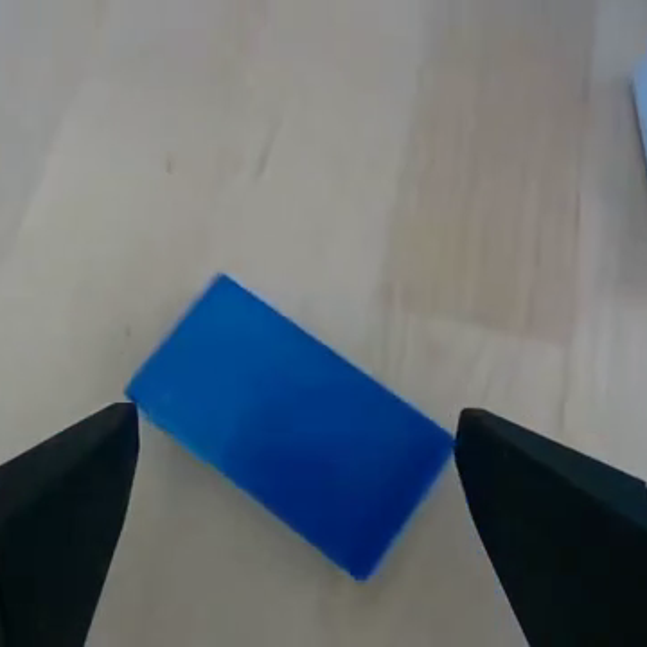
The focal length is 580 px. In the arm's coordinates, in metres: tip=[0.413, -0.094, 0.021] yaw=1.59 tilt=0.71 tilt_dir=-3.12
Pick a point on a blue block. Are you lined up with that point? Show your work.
Blue block: pixel (277, 412)
Going straight down, the gripper lands at: (291, 439)
Gap right in the image ≈ -0.003 m
Gap up in the image ≈ 0.006 m
Image right, in the arm's axes = (cos(yaw), sin(yaw)) = (cos(1.59), sin(1.59)) = (-0.019, 1.000)
Image up, in the arm's axes = (-sin(yaw), cos(yaw)) = (-1.000, -0.019)
Move = gap right × image right + gap up × image up = -0.003 × (-0.019, 1.000) + 0.006 × (-1.000, -0.019) = (-0.006, -0.003) m
New position = tip + move = (0.413, -0.094) + (-0.006, -0.003) = (0.407, -0.097) m
Length of the move = √((-0.006)² + (-0.003)²) = 0.007 m
Lined up (within 0.02 m)? 0.007 < 0.02, so yes
